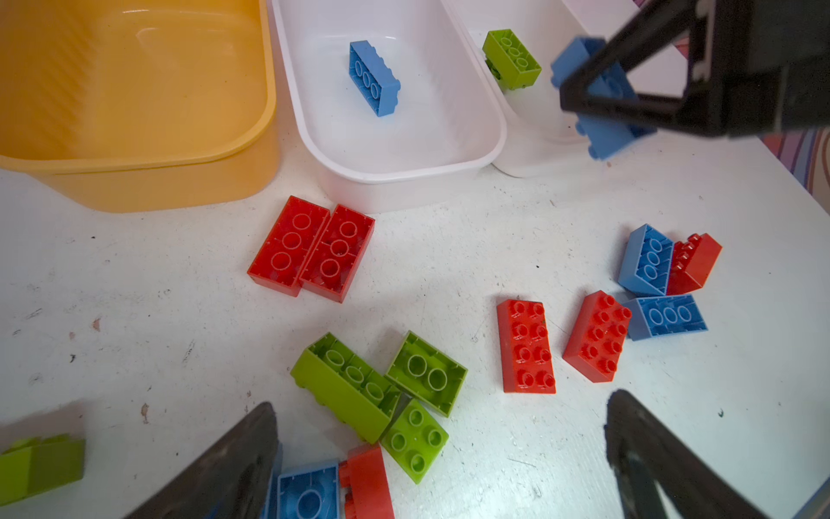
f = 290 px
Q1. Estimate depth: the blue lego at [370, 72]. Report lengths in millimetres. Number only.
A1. 286

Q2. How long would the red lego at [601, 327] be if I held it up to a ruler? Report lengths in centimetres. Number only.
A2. 6.6

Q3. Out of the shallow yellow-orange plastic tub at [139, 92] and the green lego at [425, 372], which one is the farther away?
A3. shallow yellow-orange plastic tub

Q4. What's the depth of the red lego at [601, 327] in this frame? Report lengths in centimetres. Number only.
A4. 23.9

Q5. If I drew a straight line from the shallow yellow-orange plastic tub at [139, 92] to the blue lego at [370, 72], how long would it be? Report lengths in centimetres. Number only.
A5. 20.3

